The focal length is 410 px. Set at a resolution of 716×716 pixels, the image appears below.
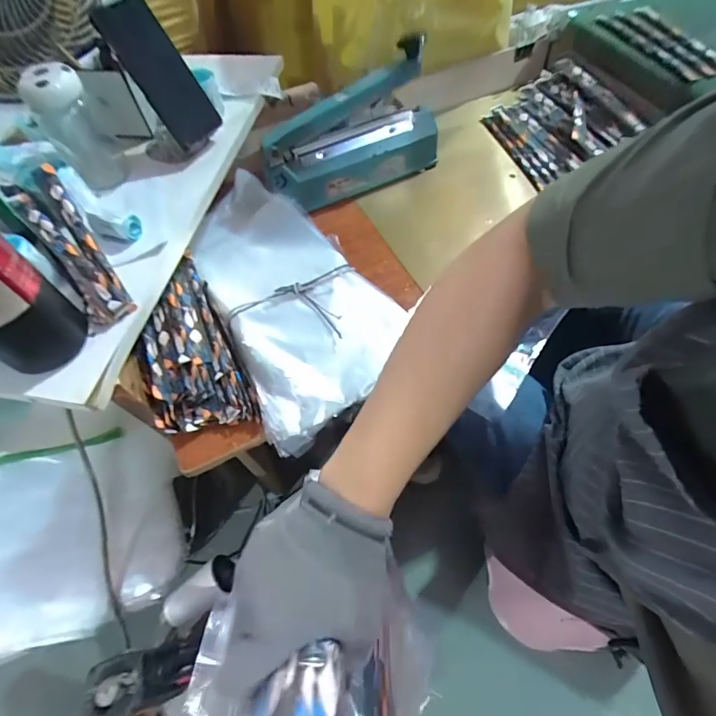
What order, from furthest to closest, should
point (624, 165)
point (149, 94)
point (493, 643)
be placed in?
point (493, 643)
point (149, 94)
point (624, 165)

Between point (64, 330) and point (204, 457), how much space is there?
0.650 ft

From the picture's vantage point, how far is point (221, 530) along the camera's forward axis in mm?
930

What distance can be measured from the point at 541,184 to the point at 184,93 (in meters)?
0.55

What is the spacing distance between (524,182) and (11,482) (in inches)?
37.16

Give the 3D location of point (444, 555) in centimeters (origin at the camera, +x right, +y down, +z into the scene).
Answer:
(18.6, 42.4, 87.7)

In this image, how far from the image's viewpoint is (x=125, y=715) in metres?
0.49

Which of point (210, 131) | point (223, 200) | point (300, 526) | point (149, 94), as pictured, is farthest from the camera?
point (223, 200)

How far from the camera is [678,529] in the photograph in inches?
8.48

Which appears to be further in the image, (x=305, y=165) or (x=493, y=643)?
(x=493, y=643)

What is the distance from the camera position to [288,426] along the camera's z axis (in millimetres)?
482

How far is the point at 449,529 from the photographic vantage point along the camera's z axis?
89.5 cm

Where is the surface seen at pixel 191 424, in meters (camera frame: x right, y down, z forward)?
(-0.197, 0.079, 0.483)

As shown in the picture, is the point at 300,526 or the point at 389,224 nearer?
the point at 300,526

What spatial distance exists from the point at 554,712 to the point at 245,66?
4.039 ft

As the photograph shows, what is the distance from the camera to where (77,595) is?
599mm

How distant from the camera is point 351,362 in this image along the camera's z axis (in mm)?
521

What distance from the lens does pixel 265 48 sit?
1.40 m

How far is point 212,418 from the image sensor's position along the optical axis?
0.49 m

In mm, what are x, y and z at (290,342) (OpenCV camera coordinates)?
(-88, -21, 538)

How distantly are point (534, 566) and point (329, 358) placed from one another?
1.074 feet

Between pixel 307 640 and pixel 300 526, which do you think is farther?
pixel 300 526

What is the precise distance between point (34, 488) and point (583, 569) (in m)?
0.74
